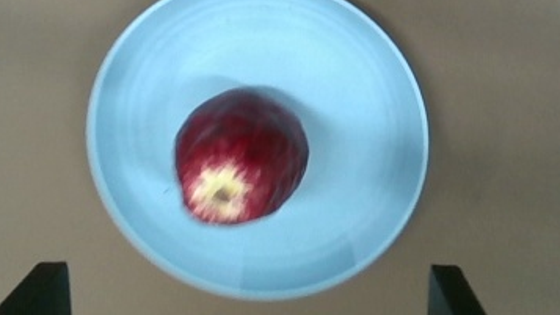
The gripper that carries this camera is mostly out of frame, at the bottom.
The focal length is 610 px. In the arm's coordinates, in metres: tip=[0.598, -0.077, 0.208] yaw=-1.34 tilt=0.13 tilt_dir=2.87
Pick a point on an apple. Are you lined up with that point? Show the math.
Apple: pixel (242, 151)
Where the gripper would land: (285, 129)
Error right in the picture ≈ -0.021 m
Error up in the picture ≈ -0.004 m
Picture right, in the arm's axes = (cos(yaw), sin(yaw)) = (cos(-1.34), sin(-1.34)) = (0.229, -0.973)
Picture up, in the arm's axes = (-sin(yaw), cos(yaw)) = (0.973, 0.229)
Move = error right × picture right + error up × picture up = -0.021 × (0.229, -0.973) + (-0.004) × (0.973, 0.229) = (-0.009, 0.020) m
New position = tip + move = (0.598, -0.077) + (-0.009, 0.020) = (0.589, -0.057) m
Distance to move = √((-0.009)² + 0.020²) = 0.022 m
Lined up (within 0.02 m)? 0.022 ≥ 0.02, so no
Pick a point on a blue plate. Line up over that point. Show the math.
Blue plate: pixel (284, 36)
Where the gripper would land: (285, 129)
Error right in the picture ≈ -0.003 m
Error up in the picture ≈ 0.042 m
Picture right, in the arm's axes = (cos(yaw), sin(yaw)) = (cos(-1.34), sin(-1.34)) = (0.229, -0.973)
Picture up, in the arm's axes = (-sin(yaw), cos(yaw)) = (0.973, 0.229)
Move = error right × picture right + error up × picture up = -0.003 × (0.229, -0.973) + 0.042 × (0.973, 0.229) = (0.040, 0.013) m
New position = tip + move = (0.598, -0.077) + (0.040, 0.013) = (0.638, -0.064) m
Distance to move = √(0.040² + 0.013²) = 0.042 m
Lined up to begin with (within 0.02 m)? 0.042 ≥ 0.02, so no
